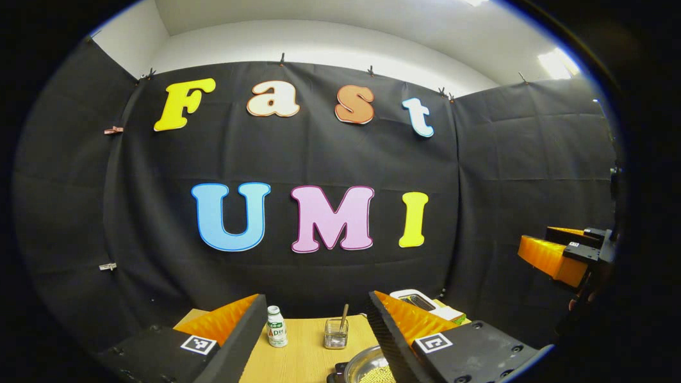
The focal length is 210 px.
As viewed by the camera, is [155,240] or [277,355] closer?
[277,355]

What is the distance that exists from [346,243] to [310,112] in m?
0.673

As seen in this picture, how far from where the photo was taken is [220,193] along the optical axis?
719 millimetres

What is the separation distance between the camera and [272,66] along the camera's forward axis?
32.14 inches

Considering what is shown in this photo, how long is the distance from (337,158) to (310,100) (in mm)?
342

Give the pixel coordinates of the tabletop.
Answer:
(287,377)

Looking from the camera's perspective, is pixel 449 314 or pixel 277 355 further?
pixel 449 314

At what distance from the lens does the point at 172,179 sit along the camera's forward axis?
65.2 centimetres

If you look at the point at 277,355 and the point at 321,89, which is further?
the point at 321,89

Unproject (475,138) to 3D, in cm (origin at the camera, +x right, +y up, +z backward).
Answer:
(80.0, 36.1, -97.5)

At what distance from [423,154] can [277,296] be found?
3.407ft

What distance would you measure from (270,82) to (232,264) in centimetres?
95.7

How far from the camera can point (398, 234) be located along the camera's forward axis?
0.907 meters

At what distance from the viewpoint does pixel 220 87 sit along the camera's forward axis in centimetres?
73.7

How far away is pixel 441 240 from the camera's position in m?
0.971

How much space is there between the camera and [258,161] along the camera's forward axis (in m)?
0.776

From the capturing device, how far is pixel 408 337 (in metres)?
0.074

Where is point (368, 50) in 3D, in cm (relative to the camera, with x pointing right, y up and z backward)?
(21.8, 103.0, -102.5)
